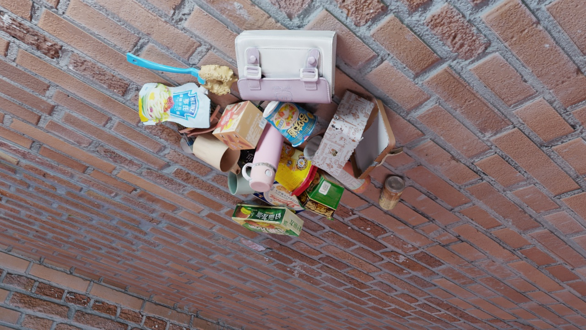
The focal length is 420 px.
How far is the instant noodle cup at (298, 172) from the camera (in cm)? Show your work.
Opposite edges: (302, 151), (284, 188)
Real size across the view ~ 11.5 cm
Size in the image = sqrt((302 - 284)**2 + (188 - 151)**2) = 41 px
Distance = focal length * real size / size in the image = 420 * 11.5 / 41 = 117.8 cm
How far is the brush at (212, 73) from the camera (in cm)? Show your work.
Opposite edges: (126, 53), (230, 90)
Real size across the view ~ 25.5 cm
Size in the image = sqrt((230 - 126)**2 + (90 - 53)**2) = 110 px
Distance = focal length * real size / size in the image = 420 * 25.5 / 110 = 97.4 cm
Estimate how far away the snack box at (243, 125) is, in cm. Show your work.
Opposite edges: (252, 103), (230, 148)
Real size across the view ~ 12.7 cm
Size in the image = sqrt((252 - 230)**2 + (148 - 103)**2) = 50 px
Distance = focal length * real size / size in the image = 420 * 12.7 / 50 = 106.7 cm
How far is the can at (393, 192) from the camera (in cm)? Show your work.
Opposite edges: (398, 175), (383, 208)
Real size across the view ~ 10.9 cm
Size in the image = sqrt((398 - 383)**2 + (208 - 175)**2) = 36 px
Distance = focal length * real size / size in the image = 420 * 10.9 / 36 = 127.2 cm
